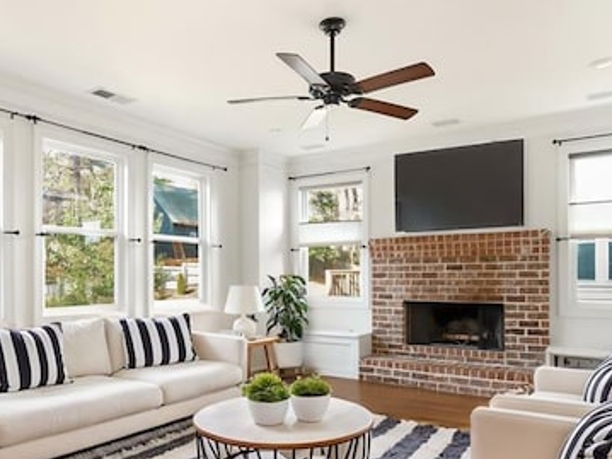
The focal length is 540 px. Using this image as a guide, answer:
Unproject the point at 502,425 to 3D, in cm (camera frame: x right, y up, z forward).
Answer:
(78, -80, 220)

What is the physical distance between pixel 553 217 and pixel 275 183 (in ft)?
10.0

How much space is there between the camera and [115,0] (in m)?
2.91

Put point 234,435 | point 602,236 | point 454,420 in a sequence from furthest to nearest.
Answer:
point 602,236 → point 454,420 → point 234,435

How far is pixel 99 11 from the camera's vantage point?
9.90 ft

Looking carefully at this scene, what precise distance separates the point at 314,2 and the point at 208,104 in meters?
1.95

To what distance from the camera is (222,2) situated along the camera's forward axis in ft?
9.75

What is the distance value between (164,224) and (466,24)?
135 inches

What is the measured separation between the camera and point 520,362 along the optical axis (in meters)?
5.42

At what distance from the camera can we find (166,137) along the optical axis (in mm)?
5455

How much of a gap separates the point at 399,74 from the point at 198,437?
2123mm

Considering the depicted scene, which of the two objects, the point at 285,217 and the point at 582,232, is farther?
the point at 285,217

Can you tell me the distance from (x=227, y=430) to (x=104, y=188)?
3128mm

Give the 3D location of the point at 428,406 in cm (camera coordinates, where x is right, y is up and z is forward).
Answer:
(106, -156, 470)

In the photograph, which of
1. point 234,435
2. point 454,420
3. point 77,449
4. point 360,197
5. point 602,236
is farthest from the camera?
point 360,197

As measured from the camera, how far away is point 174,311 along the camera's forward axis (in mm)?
5529

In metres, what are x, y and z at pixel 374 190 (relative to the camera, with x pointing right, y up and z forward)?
(0.77, 0.44, 6.38)

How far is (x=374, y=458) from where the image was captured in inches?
130

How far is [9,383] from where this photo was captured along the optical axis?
318cm

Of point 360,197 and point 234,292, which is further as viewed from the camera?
point 360,197

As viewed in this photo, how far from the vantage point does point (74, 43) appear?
341 cm

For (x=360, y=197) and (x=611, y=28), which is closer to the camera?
(x=611, y=28)

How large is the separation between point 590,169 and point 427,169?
150 centimetres
